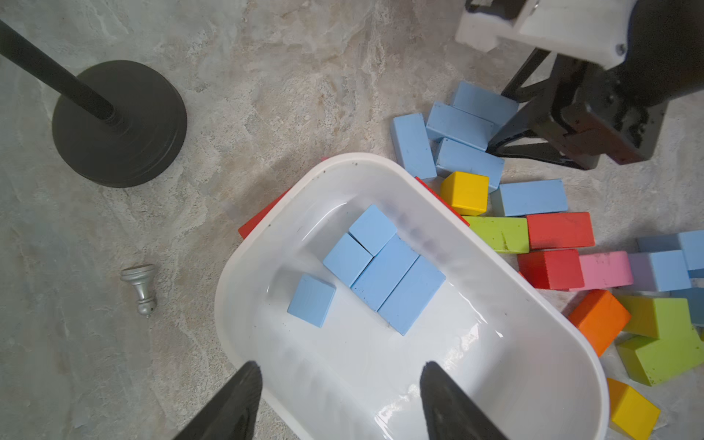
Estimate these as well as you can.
Gripper needs to go left or right to reach the small silver pawn?
Answer:
Left
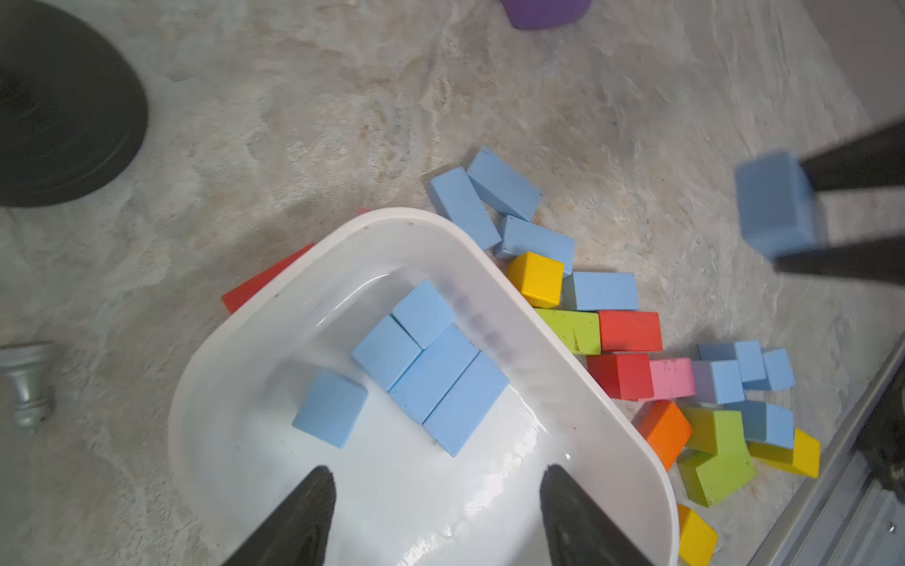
Gripper needs to go left or right to reach the white plastic tray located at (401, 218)?
Answer:
Left
